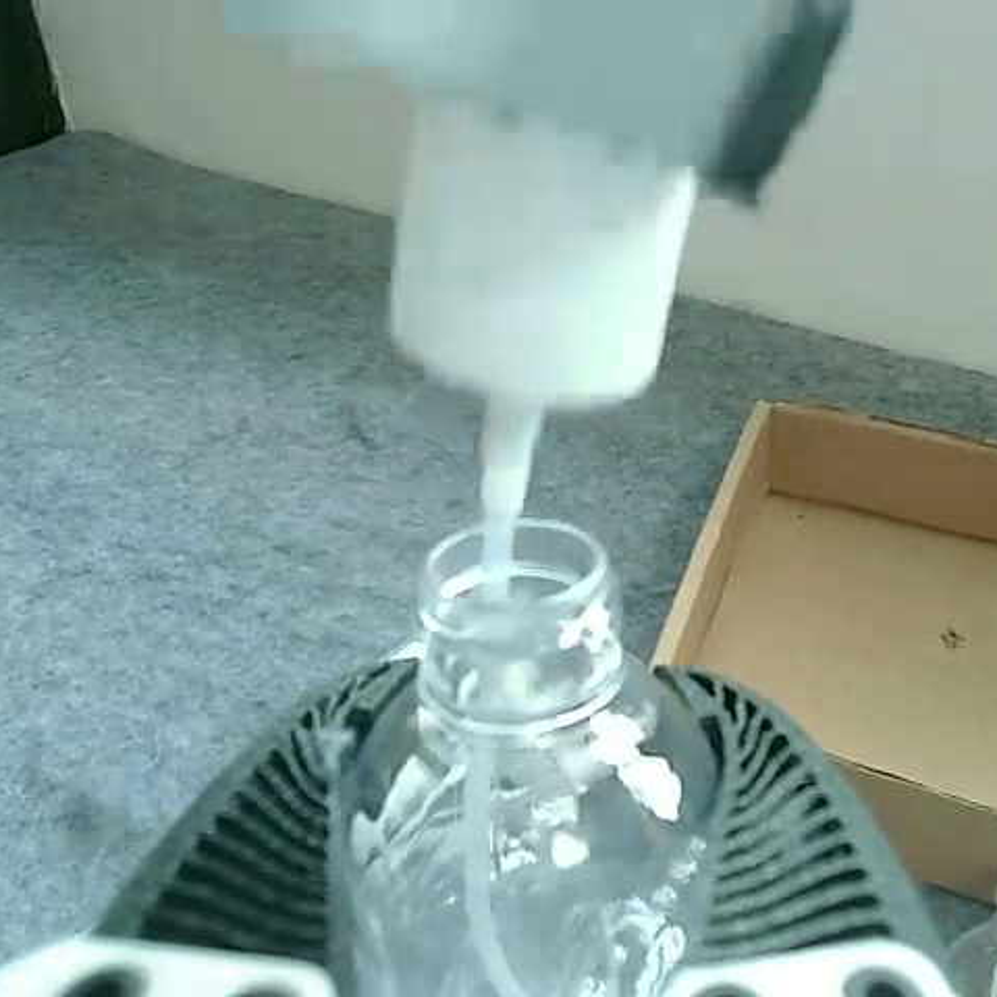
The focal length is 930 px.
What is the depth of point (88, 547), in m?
0.343
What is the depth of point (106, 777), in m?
0.268
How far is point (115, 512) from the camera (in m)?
0.360
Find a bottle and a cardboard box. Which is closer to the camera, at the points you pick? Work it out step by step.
Bottle: at (522, 804), depth ≈ 9.6 cm
Cardboard box: at (979, 617), depth ≈ 32.2 cm
Comparison: 9.6 < 32.2
Closer to the camera: bottle
